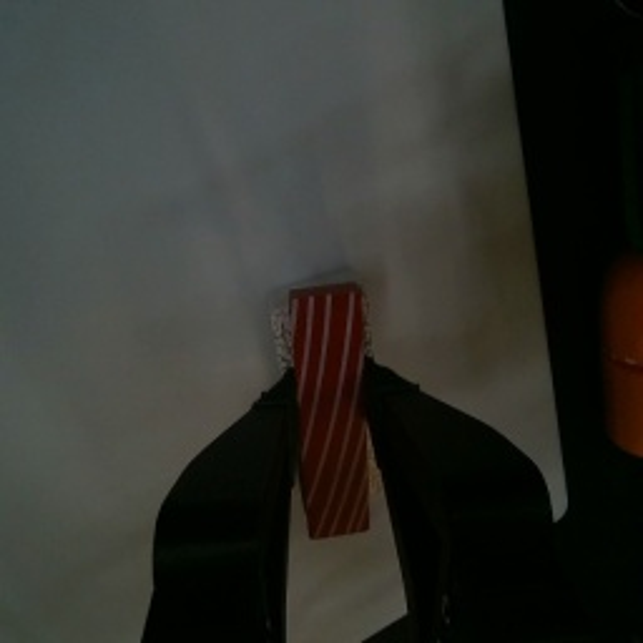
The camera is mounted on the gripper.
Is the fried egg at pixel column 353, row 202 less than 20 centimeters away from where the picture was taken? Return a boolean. This image doesn't seem to have a fried egg in it.
Can you see a white mat? Return a boolean. true
If I'm looking through this camera, how far away is the spot at column 96, row 378 (cm)? A rough figure will do. roughly 14 centimeters
